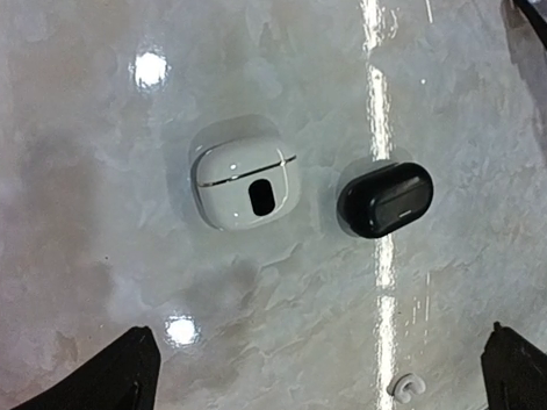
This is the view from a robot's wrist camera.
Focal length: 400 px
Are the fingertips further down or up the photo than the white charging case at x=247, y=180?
down
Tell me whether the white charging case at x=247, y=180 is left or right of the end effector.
left
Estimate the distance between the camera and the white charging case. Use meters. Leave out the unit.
0.188
